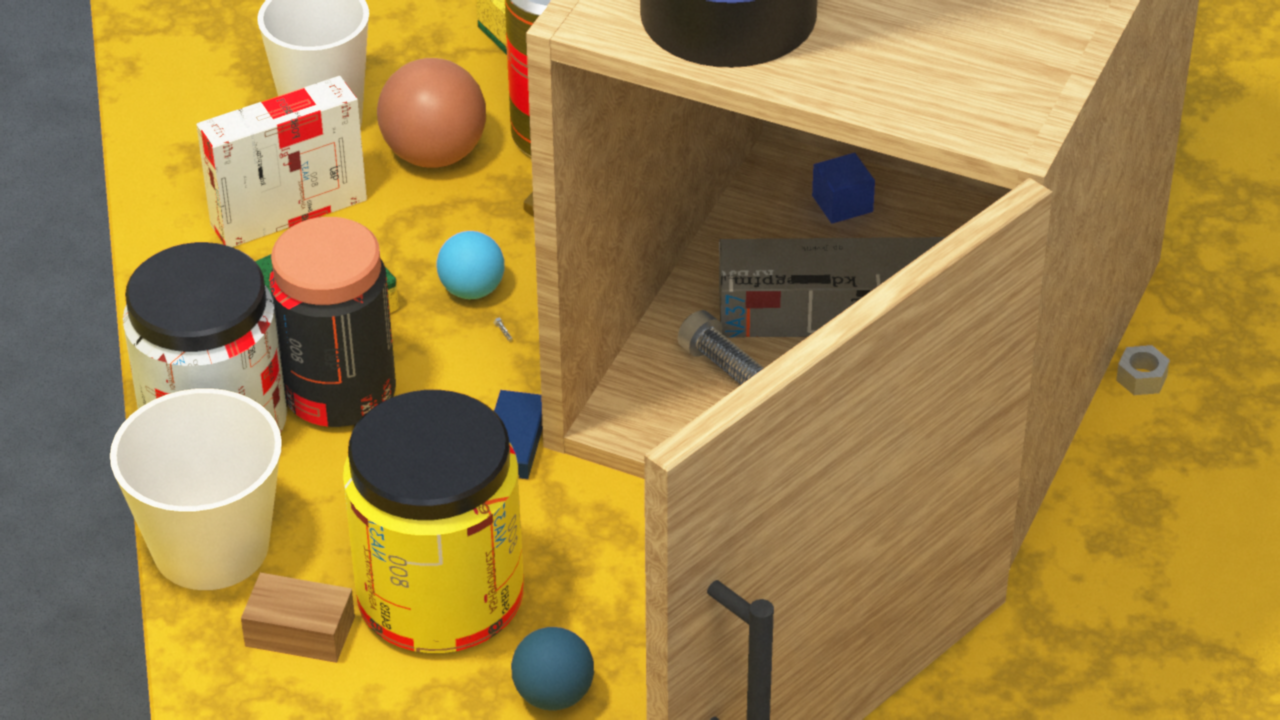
Input: How far from the camera would you say the ball located at (552,668) is in feet?
Output: 5.1 ft
Input: Determine whether the jar located at (332,320) is located at a distance greater than 4 ft from the camera. True or false?
Output: true
Input: In this picture, how far from the camera is the cup located at (316,43) in feet?
Output: 6.3 ft
Input: Am I right that point (1062,263) is closer to the camera than point (445,147), or not? True or false?
Output: true
Input: Which of the two, point (835,349) or point (460,582), is further from the camera?
Output: point (460,582)
Input: Give me the range from the camera to point (536,674). In feet, please.
Output: 5.1 ft
Input: Tell me how far it is between point (835,349) and point (747,359). In feet, please.
Output: 1.2 ft
Input: Give me the depth of point (747,359). In feet, please.
Output: 5.7 ft
